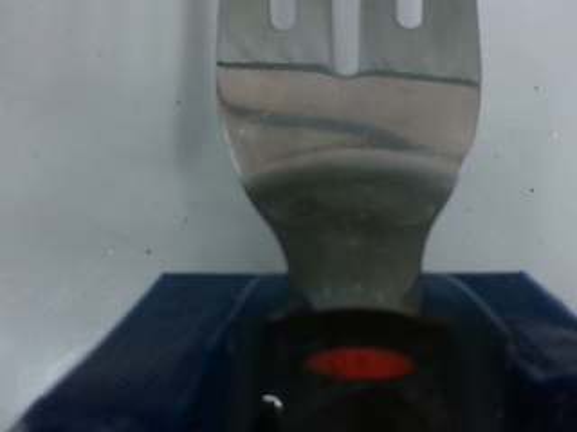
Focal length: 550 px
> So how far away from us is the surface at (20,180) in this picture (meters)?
Estimated at 0.13 meters.
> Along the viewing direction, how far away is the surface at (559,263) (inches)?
About 5 inches.
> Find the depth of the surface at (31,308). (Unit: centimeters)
Roughly 12 centimeters from the viewpoint.
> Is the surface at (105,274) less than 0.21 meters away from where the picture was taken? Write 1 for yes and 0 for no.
1
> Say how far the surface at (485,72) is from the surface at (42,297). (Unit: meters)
They're about 0.12 meters apart.
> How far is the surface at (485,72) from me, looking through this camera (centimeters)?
Approximately 15 centimeters.
